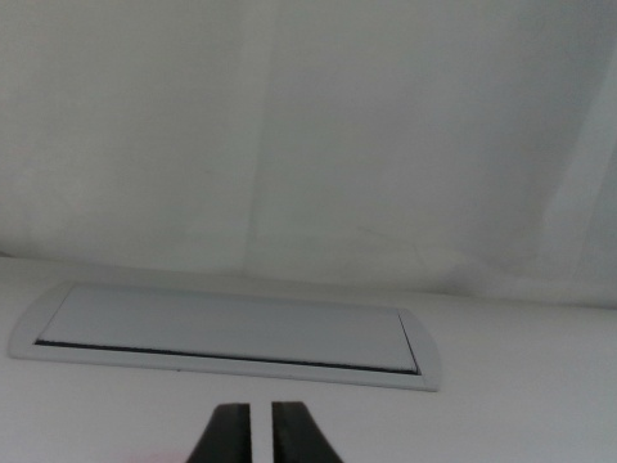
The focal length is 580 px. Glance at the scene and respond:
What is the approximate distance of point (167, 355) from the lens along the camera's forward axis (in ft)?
1.42

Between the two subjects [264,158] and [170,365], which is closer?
[170,365]

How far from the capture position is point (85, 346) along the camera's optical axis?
1.429 feet

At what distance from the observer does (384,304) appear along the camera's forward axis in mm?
549

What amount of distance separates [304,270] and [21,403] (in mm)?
284

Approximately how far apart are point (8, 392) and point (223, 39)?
30.7 centimetres

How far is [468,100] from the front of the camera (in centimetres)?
50.2

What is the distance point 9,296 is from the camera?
19.24 inches

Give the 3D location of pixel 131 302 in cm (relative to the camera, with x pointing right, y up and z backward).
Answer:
(-15.4, -6.2, -50.0)

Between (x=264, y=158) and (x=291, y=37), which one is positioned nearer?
(x=291, y=37)

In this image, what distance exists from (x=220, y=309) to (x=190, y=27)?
0.24 metres

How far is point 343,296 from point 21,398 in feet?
0.96

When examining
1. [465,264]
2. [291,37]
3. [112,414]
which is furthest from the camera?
[465,264]

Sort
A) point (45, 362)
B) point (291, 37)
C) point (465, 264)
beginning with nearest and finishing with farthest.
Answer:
1. point (45, 362)
2. point (291, 37)
3. point (465, 264)

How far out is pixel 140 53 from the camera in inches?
18.76

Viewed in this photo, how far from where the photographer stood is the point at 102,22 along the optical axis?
46.5 centimetres

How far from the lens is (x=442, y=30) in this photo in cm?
47.3

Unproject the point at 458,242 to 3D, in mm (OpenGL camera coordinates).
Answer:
(144, -11, -569)

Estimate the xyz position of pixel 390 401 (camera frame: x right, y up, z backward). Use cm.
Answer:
(5.8, -12.1, -41.6)

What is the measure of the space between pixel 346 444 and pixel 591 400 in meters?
0.20

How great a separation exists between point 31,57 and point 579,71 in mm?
454

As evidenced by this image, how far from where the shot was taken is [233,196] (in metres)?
0.54

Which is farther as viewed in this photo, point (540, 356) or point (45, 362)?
point (540, 356)
